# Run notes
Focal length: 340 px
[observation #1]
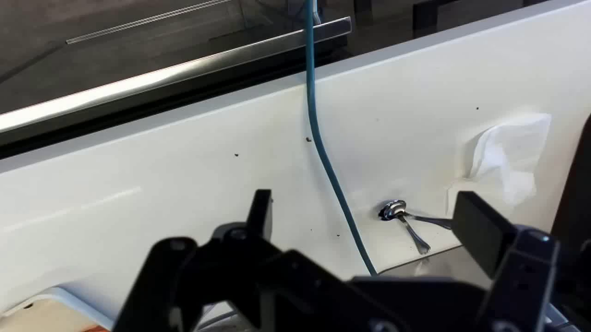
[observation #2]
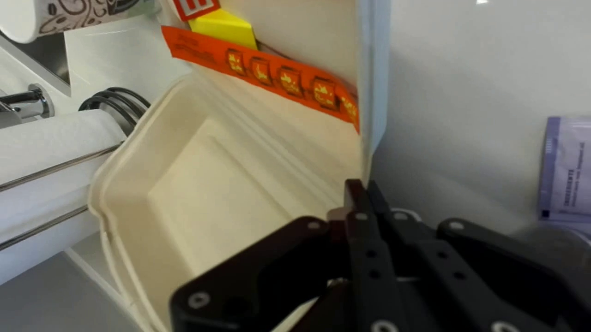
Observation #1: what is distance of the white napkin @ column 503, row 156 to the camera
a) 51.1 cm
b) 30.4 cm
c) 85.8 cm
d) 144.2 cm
a
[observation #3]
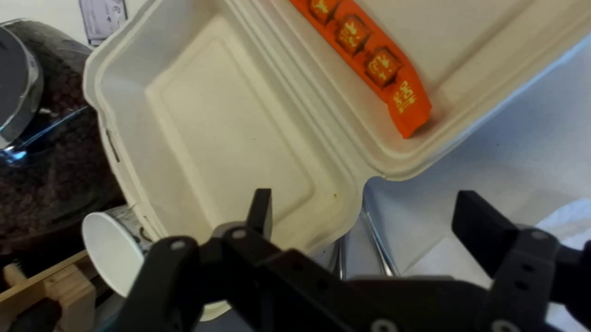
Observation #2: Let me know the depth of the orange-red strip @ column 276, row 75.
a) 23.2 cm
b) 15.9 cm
a
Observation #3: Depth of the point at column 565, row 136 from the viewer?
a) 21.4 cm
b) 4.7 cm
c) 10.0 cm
a
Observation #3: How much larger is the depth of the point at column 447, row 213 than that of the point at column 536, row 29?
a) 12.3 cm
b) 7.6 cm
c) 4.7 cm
b
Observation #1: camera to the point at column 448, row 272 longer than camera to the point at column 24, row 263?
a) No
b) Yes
b
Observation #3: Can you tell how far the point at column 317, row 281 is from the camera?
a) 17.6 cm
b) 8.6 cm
b
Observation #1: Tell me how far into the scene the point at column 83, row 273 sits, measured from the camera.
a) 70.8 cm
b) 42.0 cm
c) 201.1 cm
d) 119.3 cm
b
